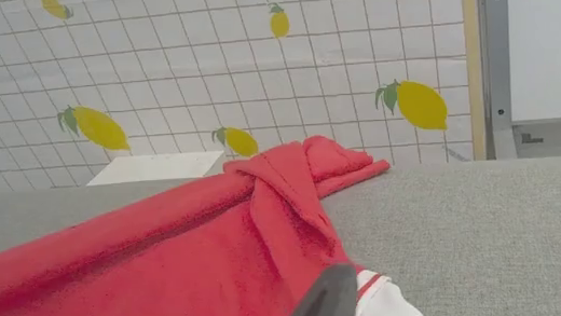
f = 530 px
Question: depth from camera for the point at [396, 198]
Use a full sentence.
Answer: Relative to the camera, the point at [396, 198] sits at a depth of 36.6 cm.

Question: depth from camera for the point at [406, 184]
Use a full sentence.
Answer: Relative to the camera, the point at [406, 184] sits at a depth of 38.4 cm.

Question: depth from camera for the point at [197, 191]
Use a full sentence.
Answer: Relative to the camera, the point at [197, 191] sits at a depth of 40.1 cm.

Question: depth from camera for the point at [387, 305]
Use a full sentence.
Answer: Relative to the camera, the point at [387, 305] sits at a depth of 24.4 cm.

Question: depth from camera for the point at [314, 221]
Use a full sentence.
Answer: Relative to the camera, the point at [314, 221] sits at a depth of 33.6 cm.

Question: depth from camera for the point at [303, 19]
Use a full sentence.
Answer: Relative to the camera, the point at [303, 19] sits at a depth of 88.5 cm.

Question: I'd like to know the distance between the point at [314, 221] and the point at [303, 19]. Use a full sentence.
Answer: A straight line from the point at [314, 221] to the point at [303, 19] would be 60.5 cm long.

